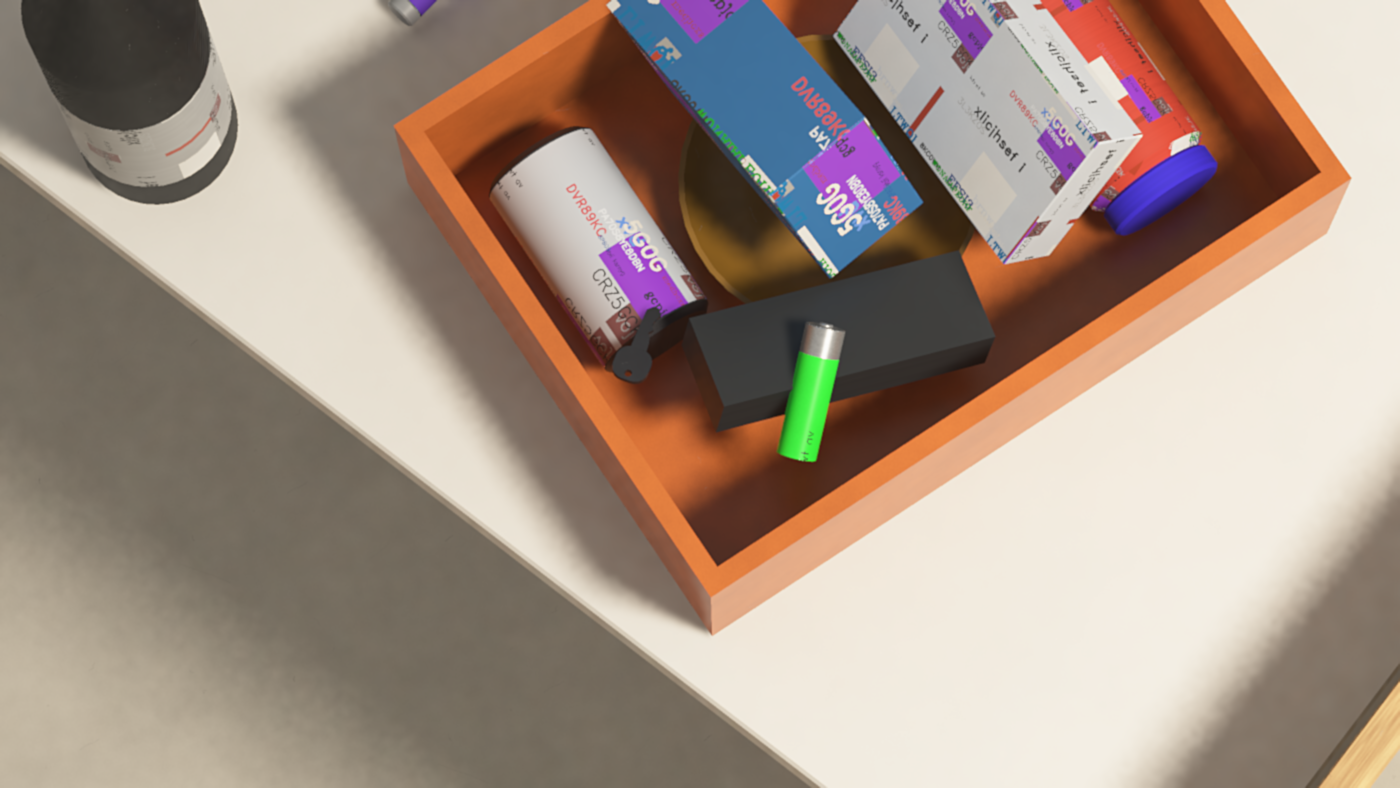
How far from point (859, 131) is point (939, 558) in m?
0.265

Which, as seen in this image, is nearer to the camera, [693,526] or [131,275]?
[693,526]

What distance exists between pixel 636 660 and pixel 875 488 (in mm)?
836

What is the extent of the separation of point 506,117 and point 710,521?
24.2 centimetres

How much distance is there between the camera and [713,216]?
2861 millimetres

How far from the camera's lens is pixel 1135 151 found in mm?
2810

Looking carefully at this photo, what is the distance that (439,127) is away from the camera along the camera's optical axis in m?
2.779

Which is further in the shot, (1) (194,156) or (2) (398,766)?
(2) (398,766)

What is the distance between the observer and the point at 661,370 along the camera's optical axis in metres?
2.860

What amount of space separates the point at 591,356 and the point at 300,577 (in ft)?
2.422

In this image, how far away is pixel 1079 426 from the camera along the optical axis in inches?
112.39

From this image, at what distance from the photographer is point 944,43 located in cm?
278.8

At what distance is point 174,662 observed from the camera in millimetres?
3543

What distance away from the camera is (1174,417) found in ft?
9.368

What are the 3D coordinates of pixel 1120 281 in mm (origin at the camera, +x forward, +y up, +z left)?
(2868, 61, -227)

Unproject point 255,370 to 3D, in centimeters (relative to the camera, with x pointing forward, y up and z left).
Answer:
(358.5, 1.6, 30.0)

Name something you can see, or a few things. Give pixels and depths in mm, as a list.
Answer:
- key [637, 352]: 2785 mm
- box [994, 110]: 2770 mm
